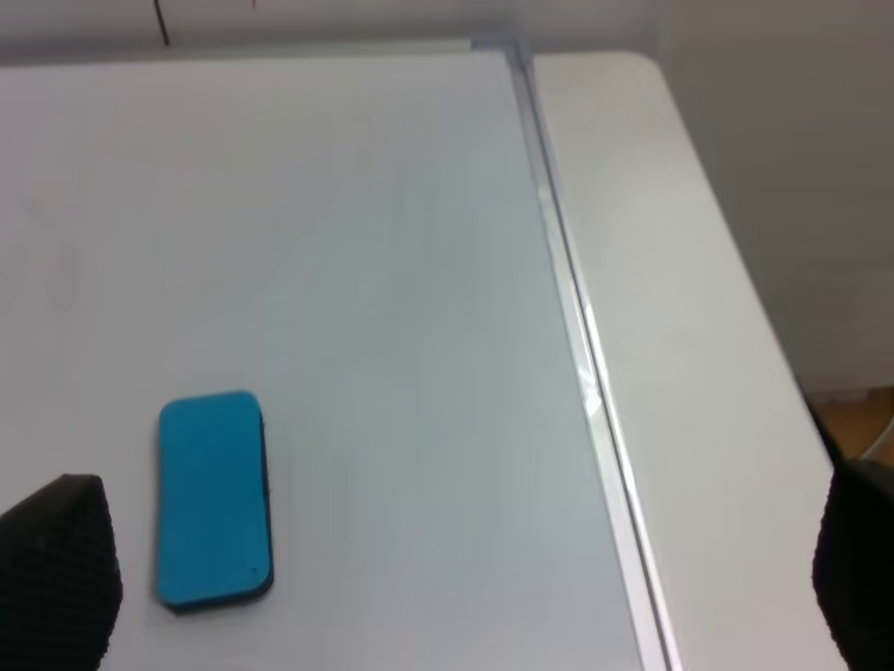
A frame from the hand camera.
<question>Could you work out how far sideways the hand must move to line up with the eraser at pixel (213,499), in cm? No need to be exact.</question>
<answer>12 cm left.</answer>
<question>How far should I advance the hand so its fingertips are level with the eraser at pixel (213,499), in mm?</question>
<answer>277 mm.</answer>
